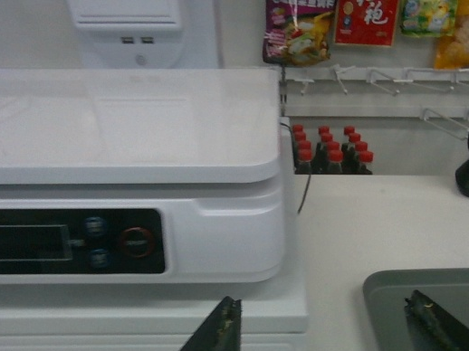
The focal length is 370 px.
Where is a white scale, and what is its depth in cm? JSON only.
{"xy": [142, 207], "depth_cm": 18.9}
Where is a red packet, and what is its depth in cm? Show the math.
Location: (364, 22)
Endpoints: (335, 23), (395, 23)
Span in the image = 395 - 335 = 60 px
True span ≈ 15.0 cm
Distance = focal length * true span / span in the image = 370 * 15.0 / 60 = 92.5 cm
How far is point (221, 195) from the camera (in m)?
0.197
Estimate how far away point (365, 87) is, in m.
1.041
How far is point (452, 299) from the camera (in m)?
0.379
